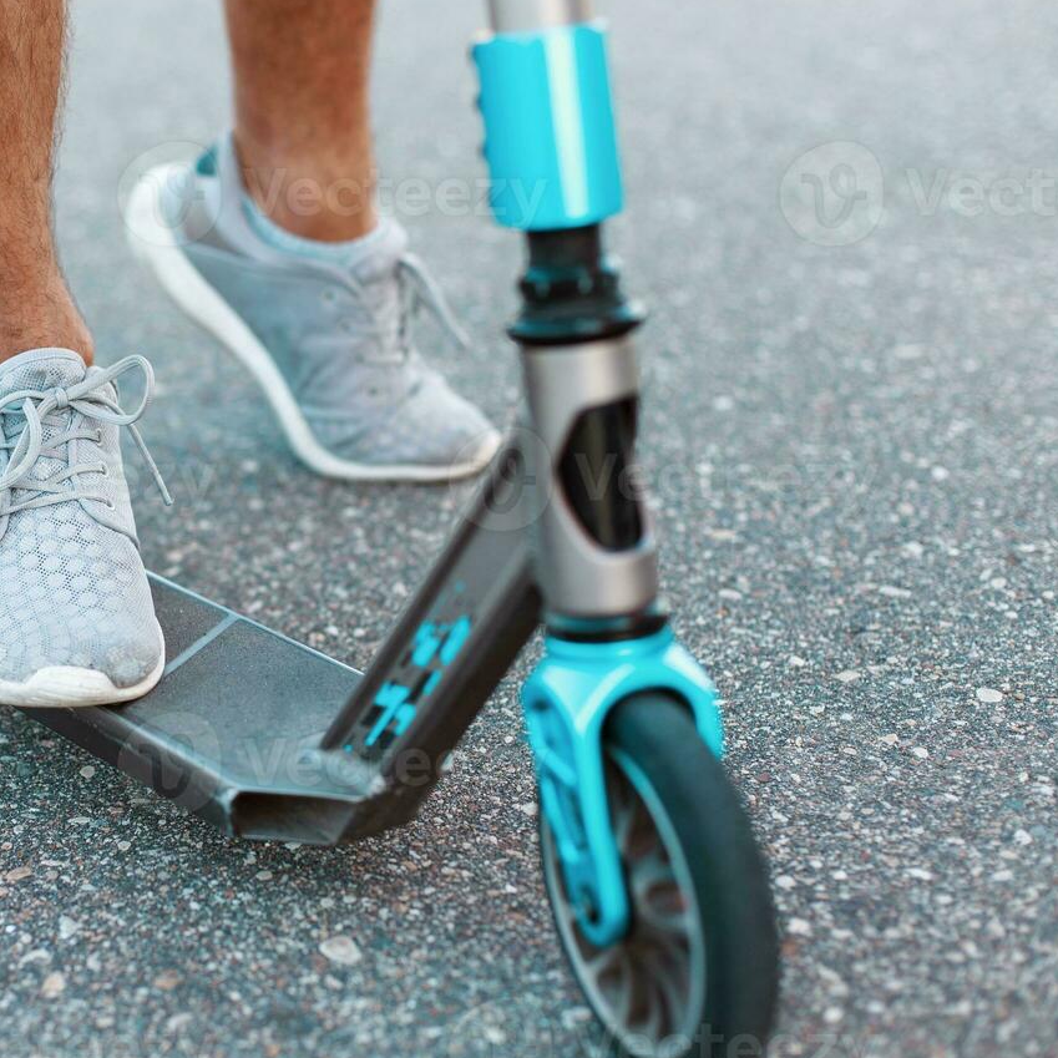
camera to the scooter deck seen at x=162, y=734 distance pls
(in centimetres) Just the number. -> 109.0
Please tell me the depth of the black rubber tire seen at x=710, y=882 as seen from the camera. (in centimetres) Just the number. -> 90.6
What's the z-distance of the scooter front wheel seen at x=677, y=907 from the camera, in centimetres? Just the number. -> 93.3
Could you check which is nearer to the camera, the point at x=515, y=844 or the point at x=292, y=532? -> point at x=515, y=844
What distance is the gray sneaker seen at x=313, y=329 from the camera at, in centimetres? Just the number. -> 139.0
